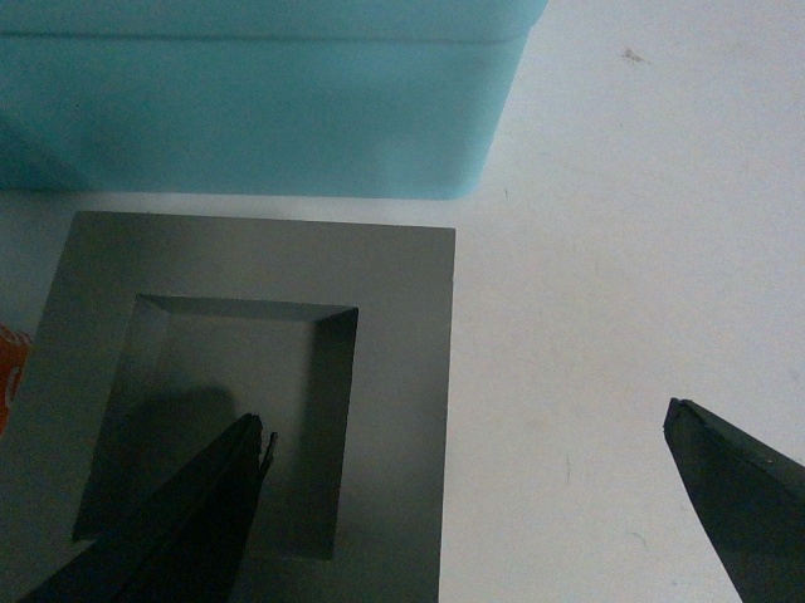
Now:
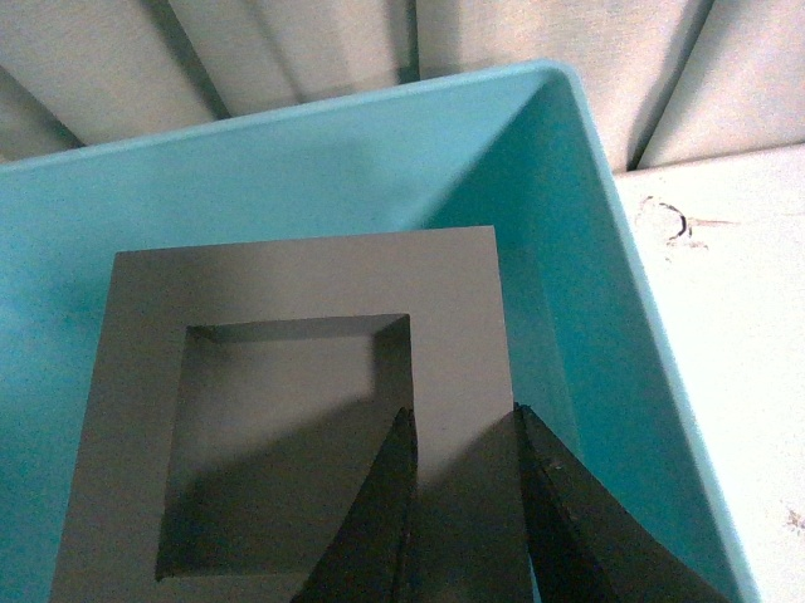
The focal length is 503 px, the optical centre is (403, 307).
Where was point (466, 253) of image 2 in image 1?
moved
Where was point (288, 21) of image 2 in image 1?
out of view
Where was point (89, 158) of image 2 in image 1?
out of view
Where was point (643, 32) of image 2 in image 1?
out of view
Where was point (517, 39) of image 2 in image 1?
out of view
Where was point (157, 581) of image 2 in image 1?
on the gripper
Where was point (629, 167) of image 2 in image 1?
out of view
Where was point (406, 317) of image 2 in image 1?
moved
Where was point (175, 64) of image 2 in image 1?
out of view
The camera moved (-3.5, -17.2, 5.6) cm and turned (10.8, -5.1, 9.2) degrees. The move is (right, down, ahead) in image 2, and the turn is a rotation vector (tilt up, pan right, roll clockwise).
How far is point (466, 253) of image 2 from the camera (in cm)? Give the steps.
Match in image 1: it moved, so can't triangulate
Depth: about 10.4 cm
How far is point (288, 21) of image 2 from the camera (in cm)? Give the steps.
Match in image 1: out of view, so can't triangulate
Depth: about 17.5 cm
